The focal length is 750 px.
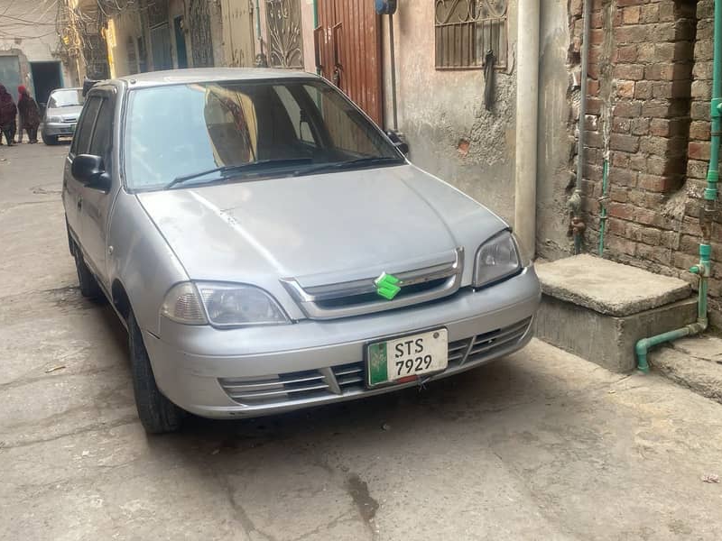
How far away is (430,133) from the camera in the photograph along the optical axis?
637cm

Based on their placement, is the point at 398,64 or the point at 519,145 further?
the point at 398,64

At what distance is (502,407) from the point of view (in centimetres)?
353

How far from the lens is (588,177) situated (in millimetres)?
4640

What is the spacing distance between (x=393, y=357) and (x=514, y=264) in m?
0.83

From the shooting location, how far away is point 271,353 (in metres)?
2.75

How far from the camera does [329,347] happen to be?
278 centimetres

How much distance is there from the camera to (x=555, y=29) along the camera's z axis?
4753 mm

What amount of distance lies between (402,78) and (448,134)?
3.07 ft

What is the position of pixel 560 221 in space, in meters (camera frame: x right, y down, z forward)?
(1.31, -0.32, 4.94)

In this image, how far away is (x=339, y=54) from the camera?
26.0 feet

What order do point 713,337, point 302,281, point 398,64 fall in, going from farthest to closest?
1. point 398,64
2. point 713,337
3. point 302,281

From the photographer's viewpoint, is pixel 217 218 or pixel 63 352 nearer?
pixel 217 218

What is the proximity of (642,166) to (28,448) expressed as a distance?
3.45m

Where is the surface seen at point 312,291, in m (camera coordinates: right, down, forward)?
(-0.18, 0.08, 2.84)

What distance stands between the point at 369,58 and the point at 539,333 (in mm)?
3855

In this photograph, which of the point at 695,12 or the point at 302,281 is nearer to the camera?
the point at 302,281

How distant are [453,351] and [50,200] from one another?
8.99 metres

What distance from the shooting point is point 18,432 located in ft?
11.6

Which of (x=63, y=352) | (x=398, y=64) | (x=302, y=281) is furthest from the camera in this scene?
(x=398, y=64)

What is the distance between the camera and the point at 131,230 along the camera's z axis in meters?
3.36

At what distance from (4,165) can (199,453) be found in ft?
47.6

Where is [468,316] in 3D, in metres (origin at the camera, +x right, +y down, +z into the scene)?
(0.44, 0.19, 3.04)
